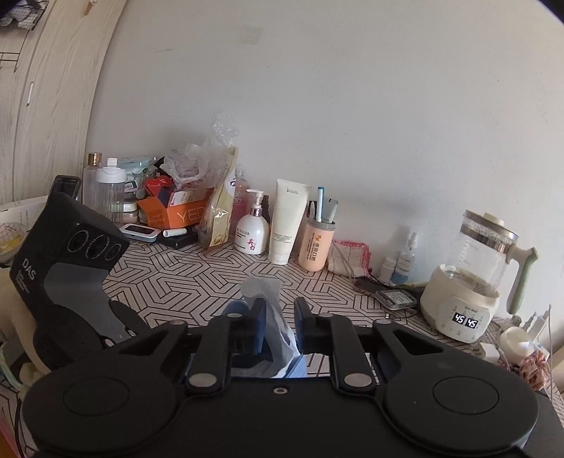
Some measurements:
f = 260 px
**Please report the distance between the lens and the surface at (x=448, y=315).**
Somewhere near 387 millimetres.

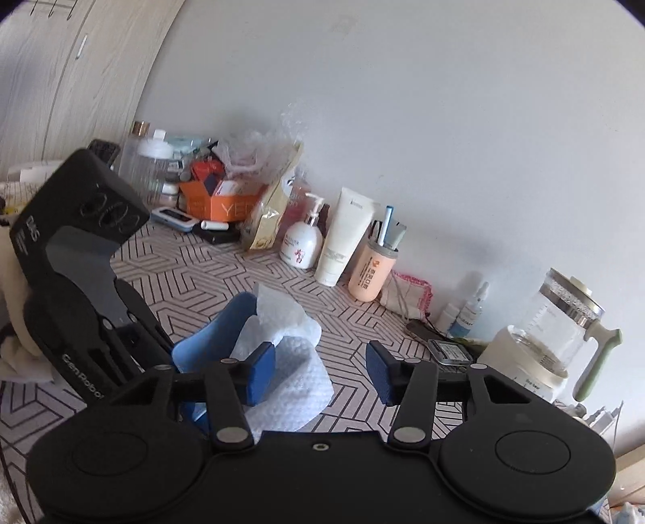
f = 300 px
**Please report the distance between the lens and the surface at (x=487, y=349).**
Somewhere near 452 millimetres.

